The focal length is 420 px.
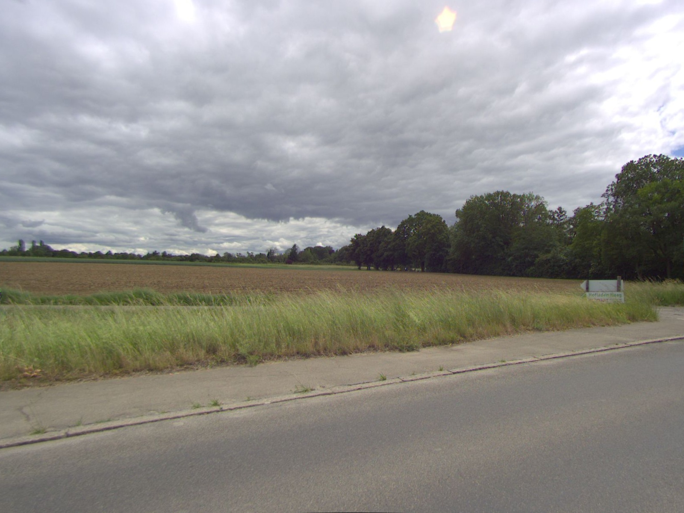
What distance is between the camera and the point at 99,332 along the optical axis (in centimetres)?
626

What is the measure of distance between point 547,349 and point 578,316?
440 cm

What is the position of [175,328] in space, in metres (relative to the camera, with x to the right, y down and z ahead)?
(-2.58, 1.08, 6.63)

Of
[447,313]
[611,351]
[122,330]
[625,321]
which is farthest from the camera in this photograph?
[625,321]

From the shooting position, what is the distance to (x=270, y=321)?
7.56m

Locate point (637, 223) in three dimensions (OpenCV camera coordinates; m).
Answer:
(54.10, -5.81, 75.17)

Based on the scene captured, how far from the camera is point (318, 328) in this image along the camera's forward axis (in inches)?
294

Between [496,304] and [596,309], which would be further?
[596,309]

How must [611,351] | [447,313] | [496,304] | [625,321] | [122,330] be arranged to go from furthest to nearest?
[625,321]
[496,304]
[447,313]
[611,351]
[122,330]

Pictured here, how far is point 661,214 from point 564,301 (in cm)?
8396

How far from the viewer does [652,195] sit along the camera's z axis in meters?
75.9

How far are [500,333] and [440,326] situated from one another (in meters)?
1.46

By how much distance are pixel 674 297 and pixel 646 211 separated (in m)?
69.6

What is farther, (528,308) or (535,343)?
(528,308)

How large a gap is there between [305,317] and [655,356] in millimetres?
6108

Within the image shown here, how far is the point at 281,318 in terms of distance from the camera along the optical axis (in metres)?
7.50

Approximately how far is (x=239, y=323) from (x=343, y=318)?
202 centimetres

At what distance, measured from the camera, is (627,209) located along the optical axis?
78091 millimetres

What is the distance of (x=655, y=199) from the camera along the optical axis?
251 ft

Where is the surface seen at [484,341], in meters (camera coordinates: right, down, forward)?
(2.80, 1.61, 8.20)

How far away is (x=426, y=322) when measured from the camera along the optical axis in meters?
8.64

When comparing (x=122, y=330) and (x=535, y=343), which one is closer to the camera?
(x=122, y=330)

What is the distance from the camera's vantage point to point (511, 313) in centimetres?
1003
